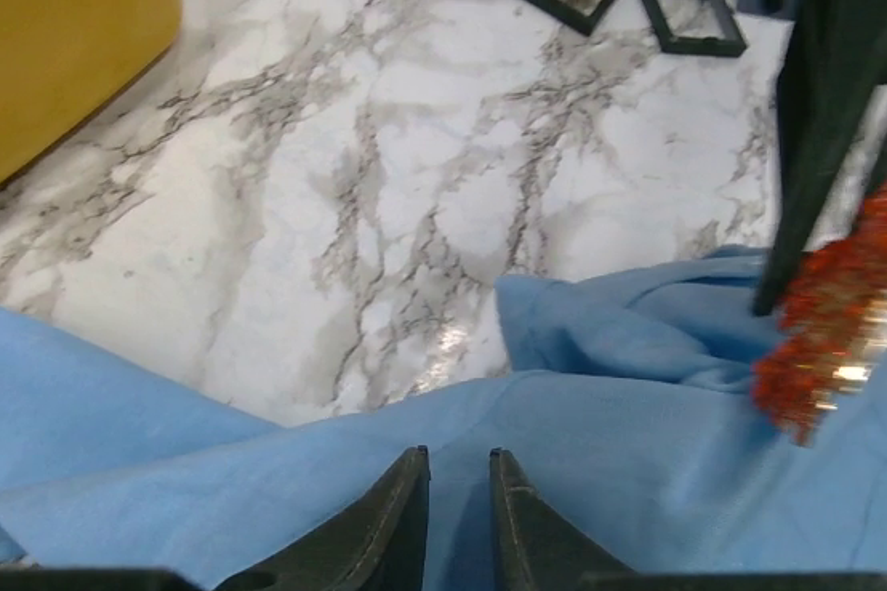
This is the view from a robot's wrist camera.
Input: Would someone who claims the bright red-orange flower-like ornament at 838,305 lies left of the image centre be mistaken?
Output: Yes.
Input: To push the bright red-orange flower-like ornament at 838,305 toward the gripper, which side of it should your hand go on, right or left, as seen from the camera?
Output: Right.
